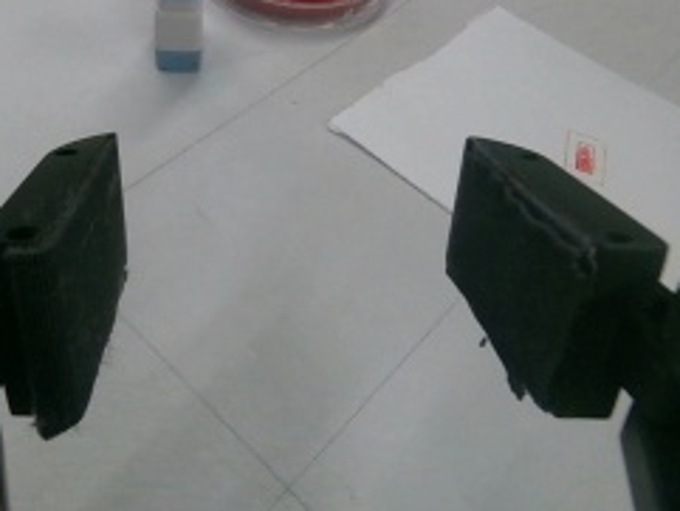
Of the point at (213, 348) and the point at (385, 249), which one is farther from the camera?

The point at (385, 249).

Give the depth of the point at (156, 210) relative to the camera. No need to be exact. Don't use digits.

One hundred seventy-four millimetres.

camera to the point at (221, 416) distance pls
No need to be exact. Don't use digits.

One hundred forty-seven millimetres.

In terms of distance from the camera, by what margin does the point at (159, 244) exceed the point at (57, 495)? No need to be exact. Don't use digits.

Thirty-nine millimetres.

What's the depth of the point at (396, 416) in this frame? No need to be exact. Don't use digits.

One hundred fifty-seven millimetres.

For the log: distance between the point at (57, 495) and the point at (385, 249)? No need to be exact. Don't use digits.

One hundred eight millimetres.

